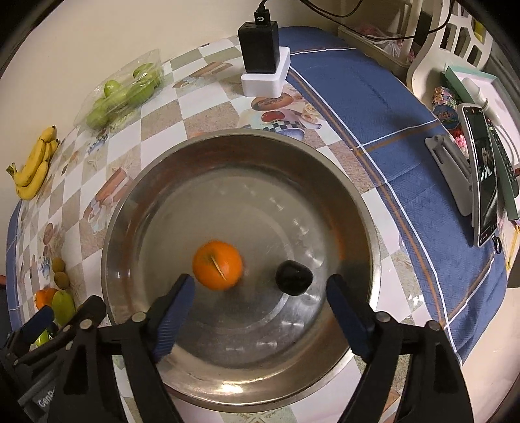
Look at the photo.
[request] Let me know whether the plum exceeds 2 inches in width. Write 1 for yes and 0 for no.
[reply] 0
[request] Which is the more distant of the plum and the bowl?
[reply] The bowl.
[request] What's the z-distance of the orange from the camera? No need to be exact. Don't use digits.
[reply] Five inches.
